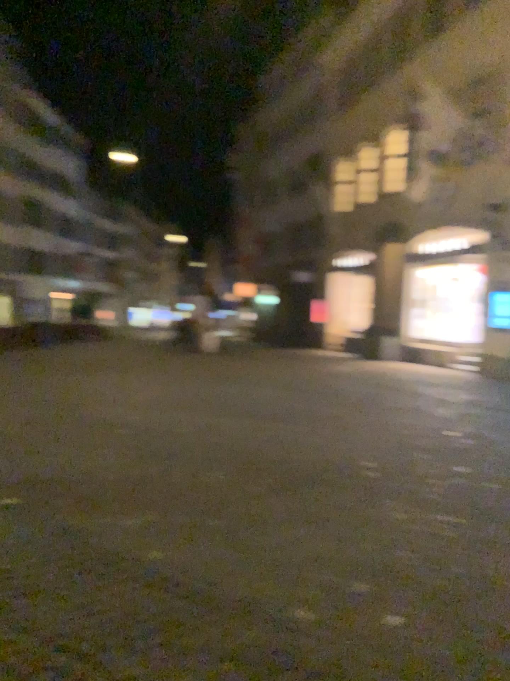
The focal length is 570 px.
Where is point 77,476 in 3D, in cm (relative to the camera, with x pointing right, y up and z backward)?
(-148, -119, -480)

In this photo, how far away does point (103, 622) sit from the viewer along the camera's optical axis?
2.72 metres

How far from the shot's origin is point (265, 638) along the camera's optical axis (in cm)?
262

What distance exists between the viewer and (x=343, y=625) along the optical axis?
2.74 metres

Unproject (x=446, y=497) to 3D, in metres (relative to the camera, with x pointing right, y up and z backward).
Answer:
(1.50, -1.28, -4.49)

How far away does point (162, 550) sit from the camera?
11.5 feet

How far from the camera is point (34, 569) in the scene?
128 inches

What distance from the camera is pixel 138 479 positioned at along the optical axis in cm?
477

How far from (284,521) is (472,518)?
52.9 inches

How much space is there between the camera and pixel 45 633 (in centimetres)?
264

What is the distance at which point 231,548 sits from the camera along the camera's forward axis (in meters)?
3.54

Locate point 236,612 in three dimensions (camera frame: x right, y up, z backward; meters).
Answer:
(-0.09, -1.37, -2.83)

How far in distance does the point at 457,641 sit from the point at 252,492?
213 cm

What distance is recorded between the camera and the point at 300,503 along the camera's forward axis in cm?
433
